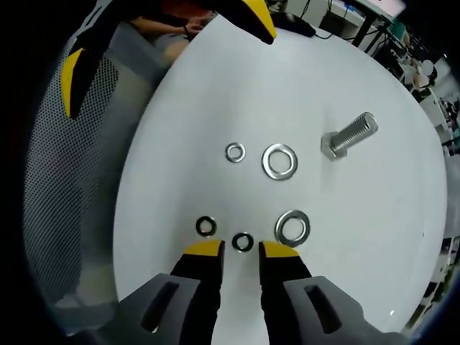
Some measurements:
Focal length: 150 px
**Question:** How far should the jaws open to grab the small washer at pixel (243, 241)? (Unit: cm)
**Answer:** 1.9 cm, roughly.

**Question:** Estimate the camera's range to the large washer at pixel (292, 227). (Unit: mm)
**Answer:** The camera is 130 mm from the large washer at pixel (292, 227).

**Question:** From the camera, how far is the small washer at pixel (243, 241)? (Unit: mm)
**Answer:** I'd say 129 mm.

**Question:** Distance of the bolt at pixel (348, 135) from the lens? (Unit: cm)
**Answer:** It's about 10.5 cm away.

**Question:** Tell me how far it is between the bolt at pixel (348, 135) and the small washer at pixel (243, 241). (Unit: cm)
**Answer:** Best guess: 13.5 cm.

